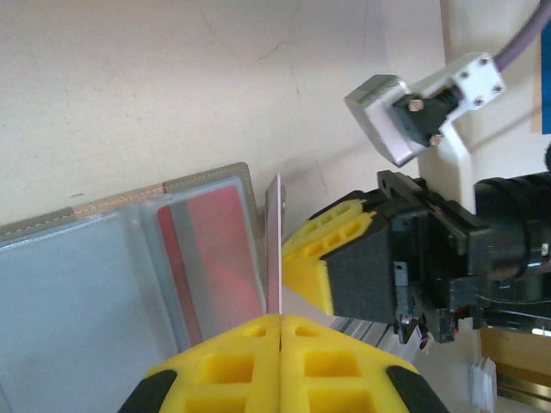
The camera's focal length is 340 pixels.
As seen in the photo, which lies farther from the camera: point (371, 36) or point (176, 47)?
Comparing point (176, 47) and point (371, 36), the more distant object is point (371, 36).
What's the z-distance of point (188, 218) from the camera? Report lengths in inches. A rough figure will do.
Seen from the camera, point (188, 218) lies at a depth of 7 inches.
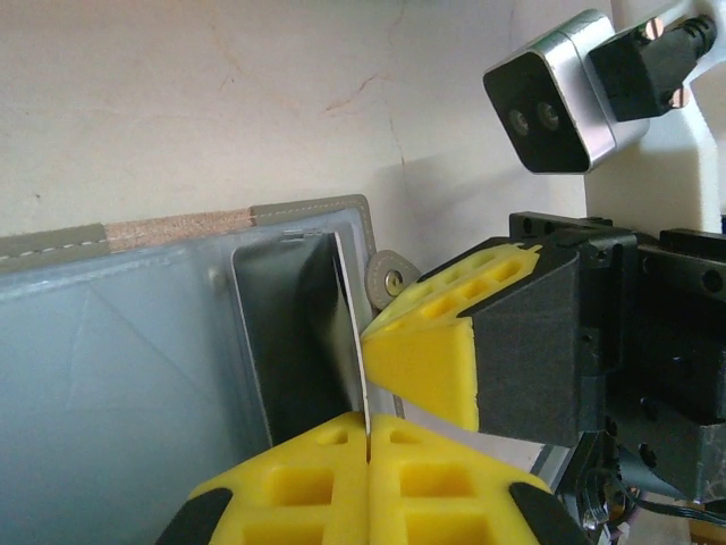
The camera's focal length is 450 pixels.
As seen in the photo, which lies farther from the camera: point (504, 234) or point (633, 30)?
Comparing point (633, 30) and point (504, 234), the more distant object is point (504, 234).
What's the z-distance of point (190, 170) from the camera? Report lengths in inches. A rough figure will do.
Seen from the camera, point (190, 170) lies at a depth of 5 inches.
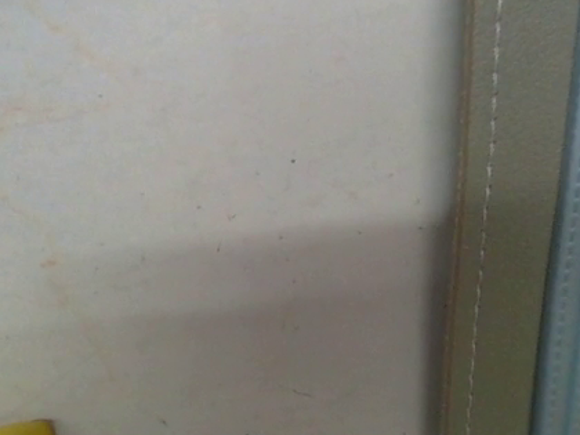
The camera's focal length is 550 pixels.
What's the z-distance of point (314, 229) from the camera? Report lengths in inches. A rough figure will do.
Seen from the camera, point (314, 229) lies at a depth of 3 inches.
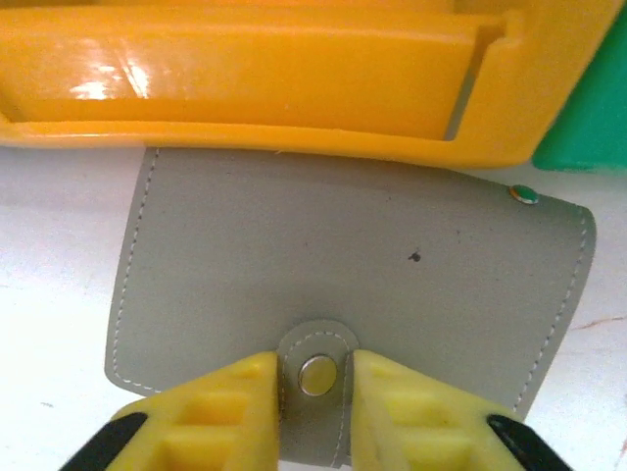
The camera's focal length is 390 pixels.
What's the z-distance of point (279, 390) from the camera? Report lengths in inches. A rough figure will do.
Seen from the camera, point (279, 390) lies at a depth of 3 inches.
